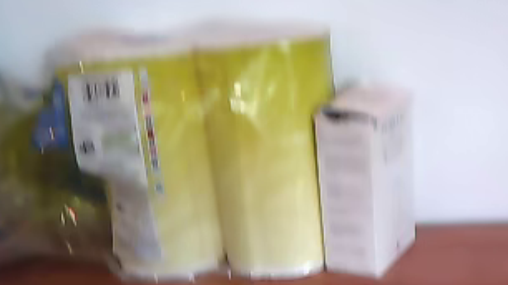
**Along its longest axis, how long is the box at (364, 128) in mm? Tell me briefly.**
The object referred to as the box at (364, 128) is roughly 168 mm long.

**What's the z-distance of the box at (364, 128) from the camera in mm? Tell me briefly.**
The camera sees the box at (364, 128) at a depth of 615 mm.

